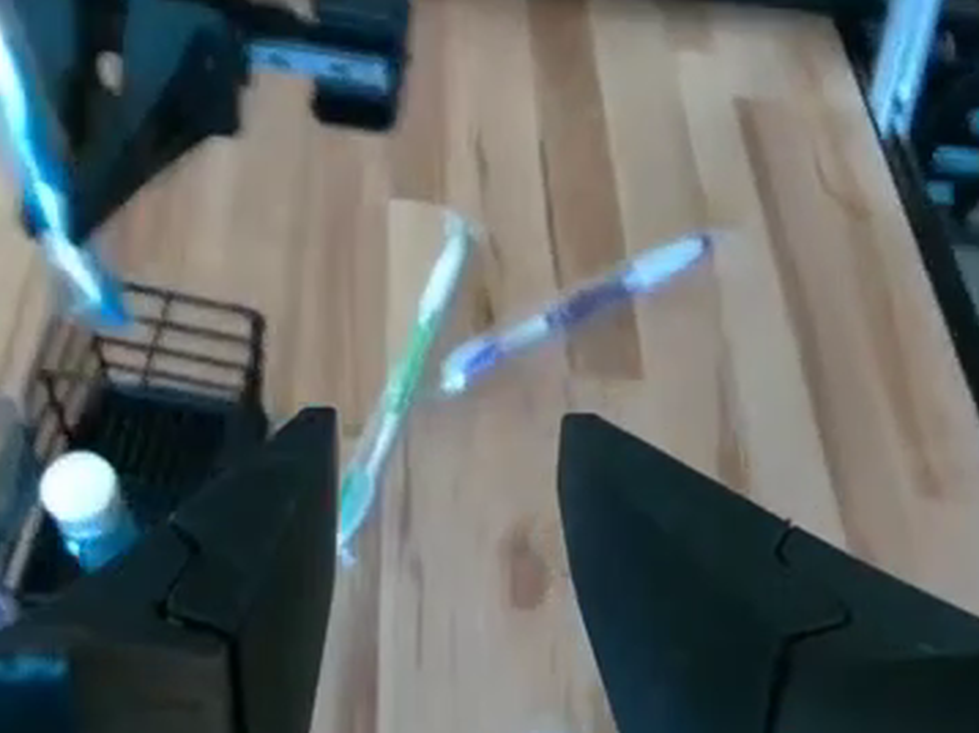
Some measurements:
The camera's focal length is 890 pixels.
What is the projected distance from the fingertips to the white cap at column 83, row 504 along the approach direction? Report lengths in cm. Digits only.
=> 14.3
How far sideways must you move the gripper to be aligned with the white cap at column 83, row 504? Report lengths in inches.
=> 3.9 to the left
